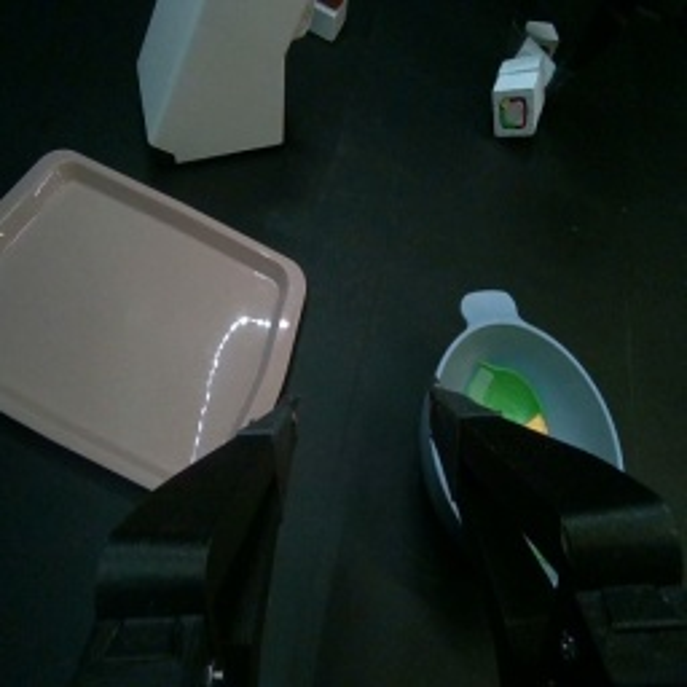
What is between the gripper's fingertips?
Nothing, just empty space

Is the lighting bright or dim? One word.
Dim

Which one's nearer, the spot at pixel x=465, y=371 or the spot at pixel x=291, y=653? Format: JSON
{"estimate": "spot at pixel x=291, y=653"}

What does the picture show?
A black gripper is over a dark surface with a pinkish-beige tray, a pale blue-grey bowl holding a green and yellow item, and some white objects behind.

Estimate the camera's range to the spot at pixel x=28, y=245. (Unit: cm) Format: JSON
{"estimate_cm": 30.1}

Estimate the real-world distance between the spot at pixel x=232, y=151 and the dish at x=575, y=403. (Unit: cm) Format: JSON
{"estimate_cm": 30.3}

